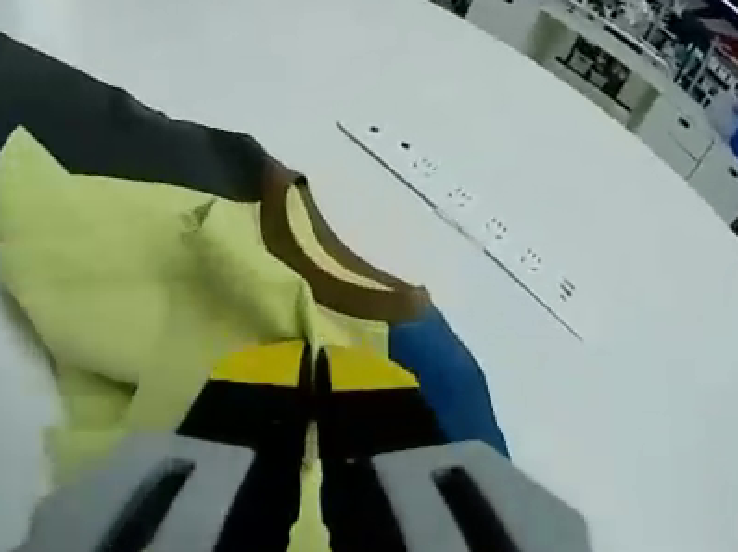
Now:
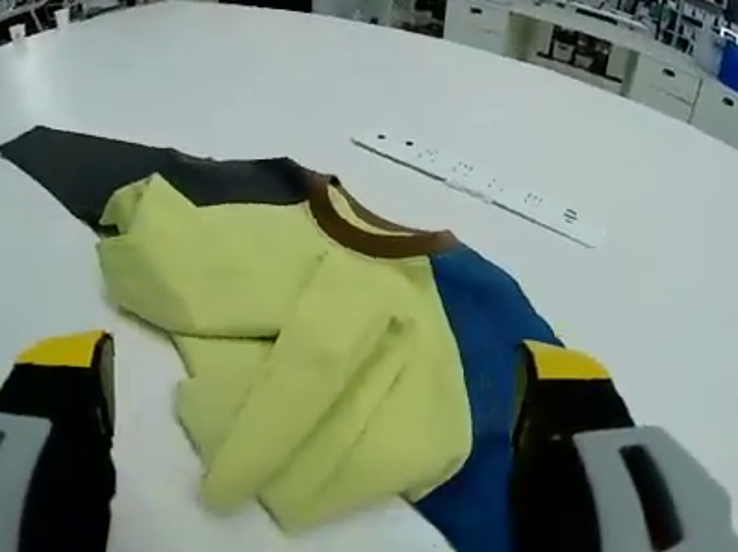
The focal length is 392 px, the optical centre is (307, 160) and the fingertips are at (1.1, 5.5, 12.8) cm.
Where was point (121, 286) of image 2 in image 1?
[4, 268]
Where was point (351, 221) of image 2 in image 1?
[305, 245]
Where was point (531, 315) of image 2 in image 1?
[487, 425]
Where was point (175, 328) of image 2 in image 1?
[55, 349]
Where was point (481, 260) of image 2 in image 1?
[451, 336]
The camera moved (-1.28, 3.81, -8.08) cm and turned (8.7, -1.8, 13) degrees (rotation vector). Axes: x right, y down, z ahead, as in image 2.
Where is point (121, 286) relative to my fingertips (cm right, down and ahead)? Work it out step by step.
In image 1: (4, 268)
Lens distortion: too large to triangulate
Depth ≈ 22.8 cm
Right of the camera ≈ -12.2 cm
Down from the camera ≈ 8.3 cm
From the fingertips = (right, down, depth) - fingertips = (-12.2, 8.3, 22.8) - (1.1, 5.5, 12.8) = (-13.3, 2.8, 10.0) cm
Is that point where the fingertips would close? no
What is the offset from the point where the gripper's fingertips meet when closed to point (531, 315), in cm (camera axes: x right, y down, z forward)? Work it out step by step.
In image 1: (487, 425)
Lens distortion: too large to triangulate
Depth ≈ 21.8 cm
Right of the camera ≈ 15.1 cm
Down from the camera ≈ 10.5 cm
From the fingertips = (right, down, depth) - fingertips = (15.1, 10.5, 21.8) - (1.1, 5.5, 12.8) = (14.0, 5.0, 9.0) cm
Is that point where the fingertips would close? no
